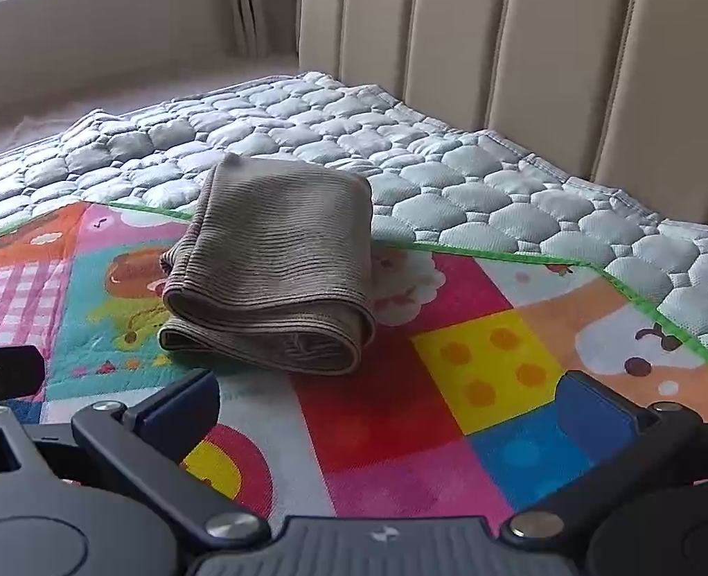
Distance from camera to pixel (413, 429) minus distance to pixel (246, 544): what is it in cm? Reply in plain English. Compared with pixel (246, 544), pixel (413, 429) is farther from the lens by 27.9 cm.
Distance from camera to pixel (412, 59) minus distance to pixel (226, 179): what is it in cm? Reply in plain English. Compared with pixel (226, 179), pixel (412, 59) is farther from the lens by 38.1 cm.
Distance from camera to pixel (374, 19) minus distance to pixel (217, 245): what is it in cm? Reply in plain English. Compared with pixel (217, 245), pixel (374, 19) is farther from the lens by 46.5 cm.
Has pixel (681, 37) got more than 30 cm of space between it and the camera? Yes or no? yes
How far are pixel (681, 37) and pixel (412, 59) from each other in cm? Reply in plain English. The distance separating pixel (681, 37) and pixel (412, 59) is roughly 46.6 cm.
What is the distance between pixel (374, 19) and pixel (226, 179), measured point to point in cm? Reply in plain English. The 3D distance between pixel (374, 19) and pixel (226, 179) comes to 59.1 cm.
